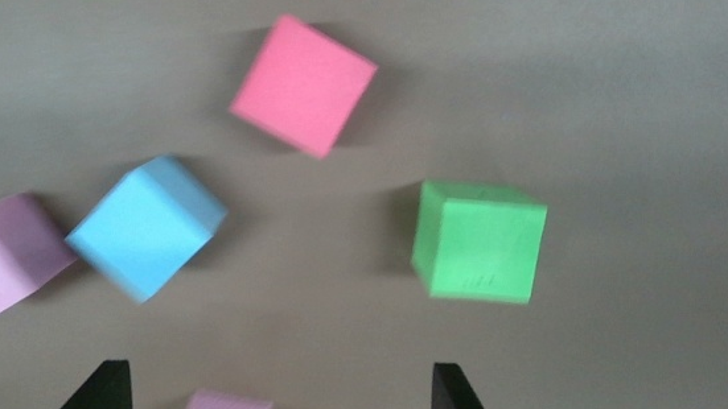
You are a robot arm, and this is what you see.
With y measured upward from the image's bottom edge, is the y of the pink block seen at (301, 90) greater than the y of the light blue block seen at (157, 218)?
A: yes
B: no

A: yes

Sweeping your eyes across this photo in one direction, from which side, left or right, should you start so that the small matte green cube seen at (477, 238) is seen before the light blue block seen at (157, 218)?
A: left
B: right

B: right

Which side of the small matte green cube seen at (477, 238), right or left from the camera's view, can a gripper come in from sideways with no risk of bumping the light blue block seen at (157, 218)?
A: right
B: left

A: right

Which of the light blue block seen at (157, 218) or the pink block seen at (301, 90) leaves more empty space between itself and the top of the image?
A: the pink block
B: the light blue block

B: the light blue block

